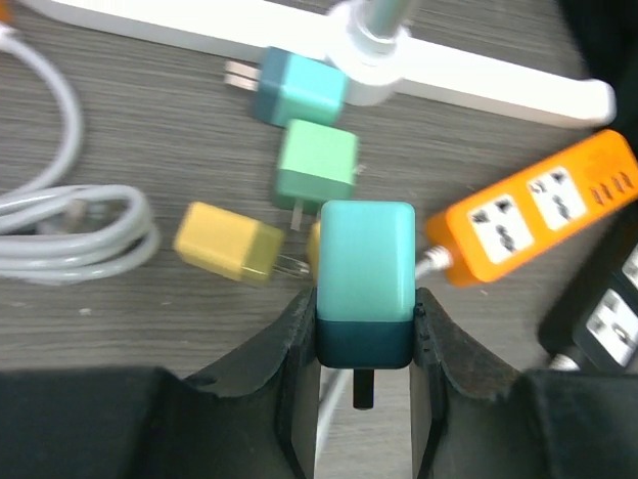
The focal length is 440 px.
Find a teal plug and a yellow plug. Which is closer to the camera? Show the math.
Teal plug: at (299, 86), depth ≈ 22.9 cm
Yellow plug: at (230, 245), depth ≈ 20.1 cm
Compare the depths: 20.1 < 22.9
Answer: yellow plug
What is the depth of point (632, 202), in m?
0.321
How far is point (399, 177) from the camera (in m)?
0.281
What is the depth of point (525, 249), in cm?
26.4
